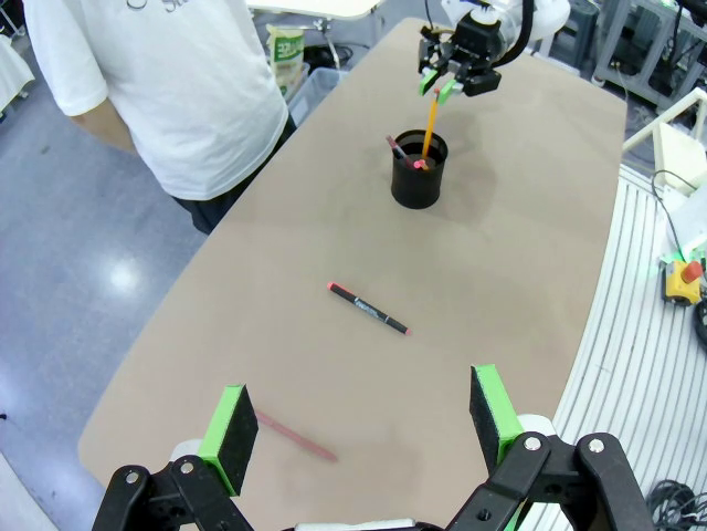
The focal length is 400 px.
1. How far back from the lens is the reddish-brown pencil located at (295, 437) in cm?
50.3 centimetres
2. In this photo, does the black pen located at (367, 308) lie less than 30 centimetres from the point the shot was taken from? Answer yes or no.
No
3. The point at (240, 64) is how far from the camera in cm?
67.3 centimetres
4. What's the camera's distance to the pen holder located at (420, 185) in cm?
59.2 centimetres
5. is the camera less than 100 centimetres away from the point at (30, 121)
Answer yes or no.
No
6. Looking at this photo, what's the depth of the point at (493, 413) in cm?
11.3 centimetres
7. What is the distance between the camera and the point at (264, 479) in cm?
48.3 centimetres
